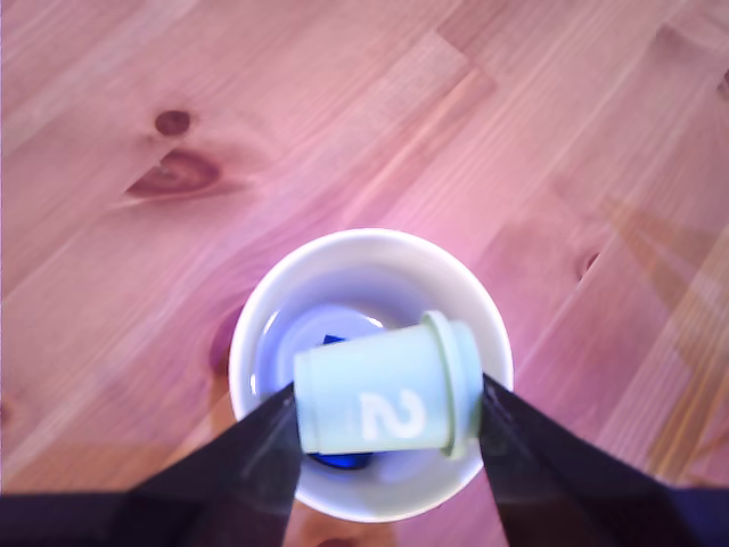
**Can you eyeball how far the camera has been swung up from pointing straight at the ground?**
17°

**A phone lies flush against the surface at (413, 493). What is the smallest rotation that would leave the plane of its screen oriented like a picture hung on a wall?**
13°

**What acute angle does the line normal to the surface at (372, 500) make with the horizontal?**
12°

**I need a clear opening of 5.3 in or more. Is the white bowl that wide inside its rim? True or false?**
false

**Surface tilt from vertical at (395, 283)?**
6°

